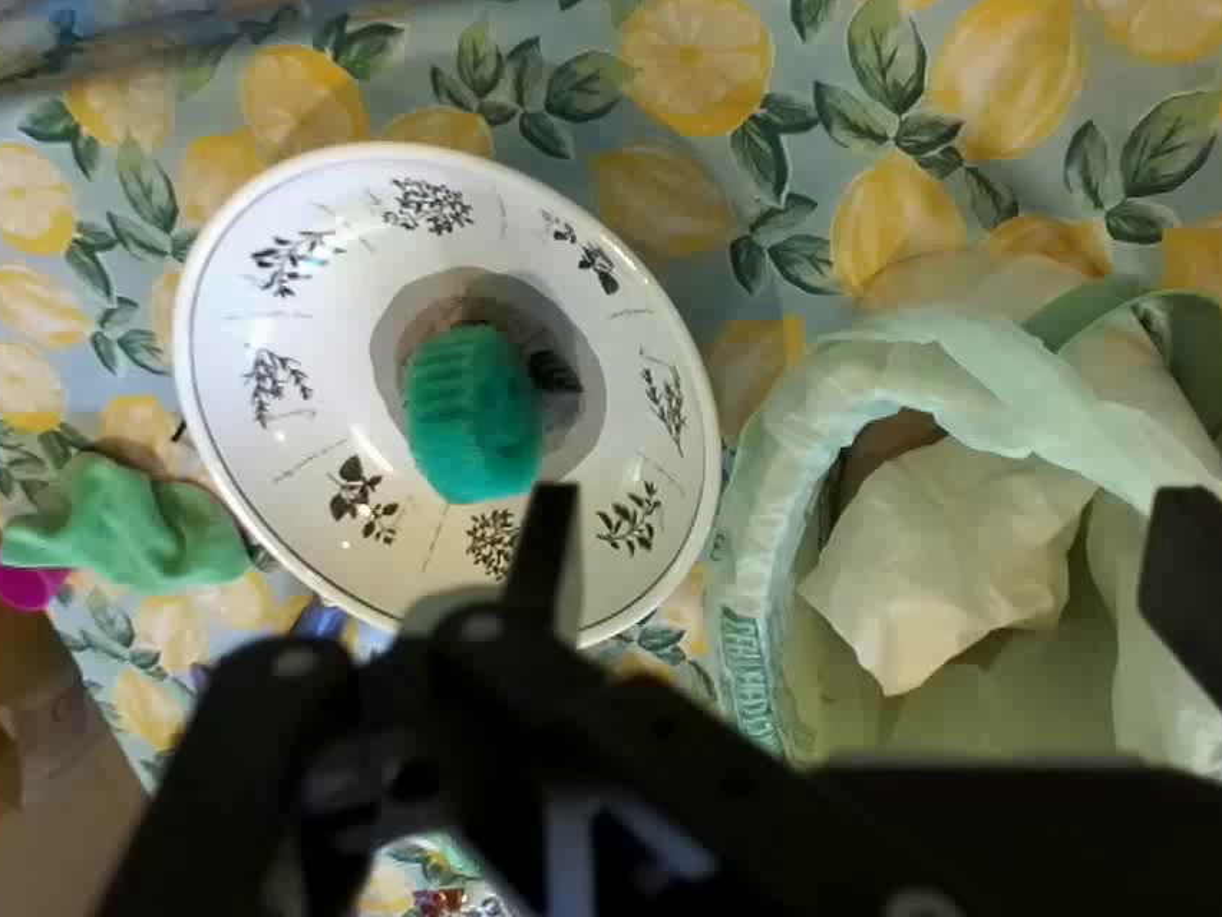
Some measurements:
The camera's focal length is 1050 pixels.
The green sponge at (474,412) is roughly 2.9 in across.
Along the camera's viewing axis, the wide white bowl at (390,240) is 24.0 in out.
